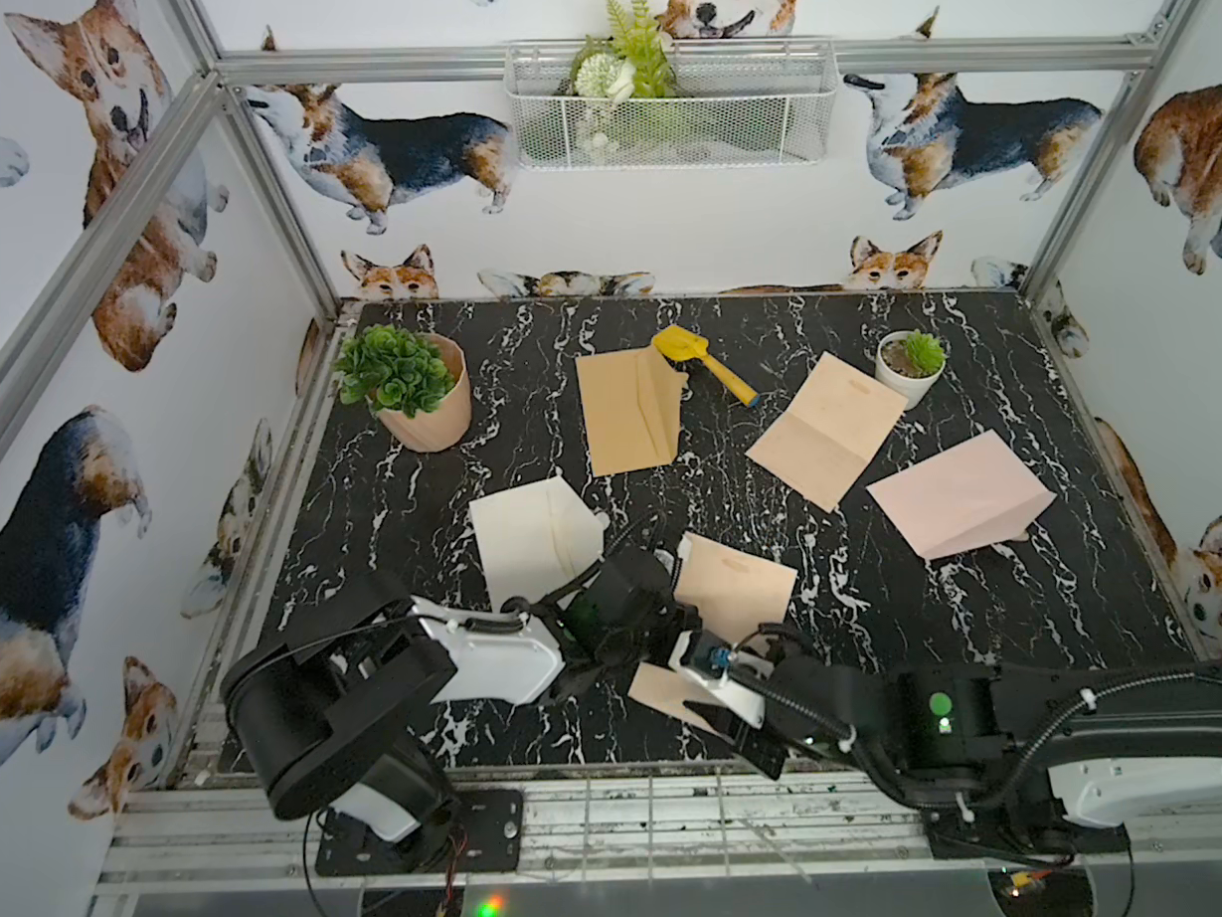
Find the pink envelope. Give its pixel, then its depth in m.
(978, 493), 1.012 m
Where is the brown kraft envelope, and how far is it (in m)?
(632, 399), 1.105 m
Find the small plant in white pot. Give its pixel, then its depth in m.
(913, 360), 1.027 m
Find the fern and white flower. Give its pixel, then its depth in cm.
(618, 68), 83.4 cm
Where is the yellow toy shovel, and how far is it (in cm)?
(682, 345), 115.1 cm
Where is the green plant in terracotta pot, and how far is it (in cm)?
(420, 384), 92.9 cm
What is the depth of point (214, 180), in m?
0.951
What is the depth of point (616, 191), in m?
1.130
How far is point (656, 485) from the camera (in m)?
1.014
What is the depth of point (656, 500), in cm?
100.1
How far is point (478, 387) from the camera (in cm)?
112.6
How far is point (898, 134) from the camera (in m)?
1.063
